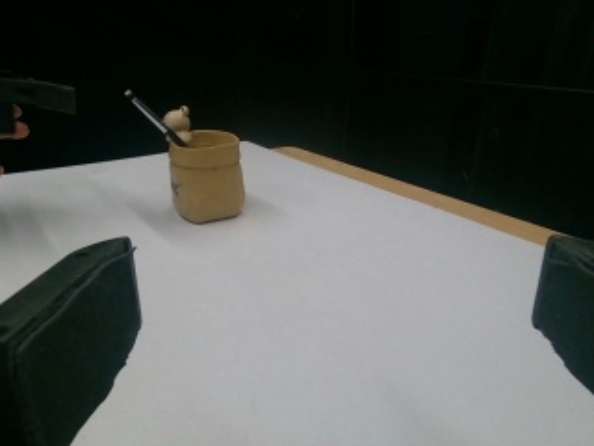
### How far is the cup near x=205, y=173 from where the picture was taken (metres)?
around 0.38 m

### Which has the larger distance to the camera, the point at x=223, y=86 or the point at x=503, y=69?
the point at x=503, y=69

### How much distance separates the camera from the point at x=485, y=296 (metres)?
around 0.30 m

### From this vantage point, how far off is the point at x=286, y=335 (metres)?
around 0.25 m

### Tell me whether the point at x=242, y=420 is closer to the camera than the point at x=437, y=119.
yes

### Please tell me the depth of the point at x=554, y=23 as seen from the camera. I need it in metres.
around 1.47 m

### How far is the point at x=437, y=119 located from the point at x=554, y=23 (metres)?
around 0.56 m

